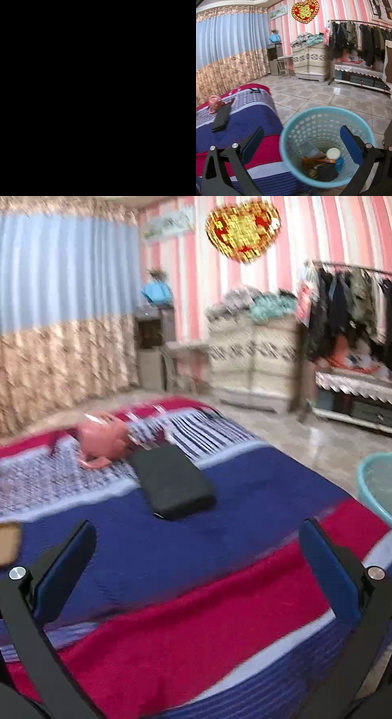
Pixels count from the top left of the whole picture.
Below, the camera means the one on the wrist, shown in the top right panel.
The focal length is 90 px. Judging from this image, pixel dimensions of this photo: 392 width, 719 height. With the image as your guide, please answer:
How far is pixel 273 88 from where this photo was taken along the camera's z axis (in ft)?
6.137

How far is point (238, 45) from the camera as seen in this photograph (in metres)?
1.940

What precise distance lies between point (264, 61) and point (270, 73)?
46.2 centimetres

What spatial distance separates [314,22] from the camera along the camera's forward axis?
1.688 m

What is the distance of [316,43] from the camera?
1534mm

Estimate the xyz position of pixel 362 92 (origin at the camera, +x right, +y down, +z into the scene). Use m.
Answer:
(1.209, -0.109, 1.334)

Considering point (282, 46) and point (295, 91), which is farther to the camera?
point (282, 46)

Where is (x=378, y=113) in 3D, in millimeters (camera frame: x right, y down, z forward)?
(1062, 197, 809)

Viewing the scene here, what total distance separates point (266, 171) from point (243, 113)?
238mm

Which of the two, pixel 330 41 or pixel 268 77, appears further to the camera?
pixel 268 77

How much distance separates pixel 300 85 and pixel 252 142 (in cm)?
179.1

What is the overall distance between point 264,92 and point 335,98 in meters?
1.093

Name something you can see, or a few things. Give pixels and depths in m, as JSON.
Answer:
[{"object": "blue basket", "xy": [286, 135], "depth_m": 0.225}, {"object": "blue scrap", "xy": [339, 162], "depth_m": 0.271}, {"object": "orange wrapper", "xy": [313, 162], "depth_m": 0.295}, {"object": "dark bag", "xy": [326, 173], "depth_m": 0.235}]

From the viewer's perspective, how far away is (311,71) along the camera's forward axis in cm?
190.4

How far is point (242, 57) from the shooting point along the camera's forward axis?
85.46 inches

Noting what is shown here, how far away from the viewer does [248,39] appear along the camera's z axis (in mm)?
2078

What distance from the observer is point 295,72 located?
2.176m

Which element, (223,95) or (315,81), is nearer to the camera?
(223,95)
